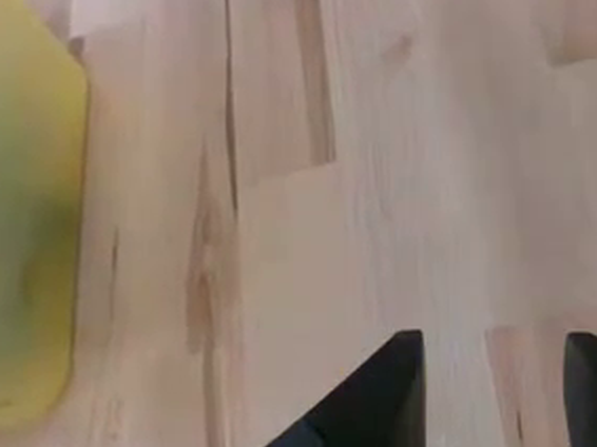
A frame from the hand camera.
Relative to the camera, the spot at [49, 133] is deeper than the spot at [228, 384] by 0.057 m.
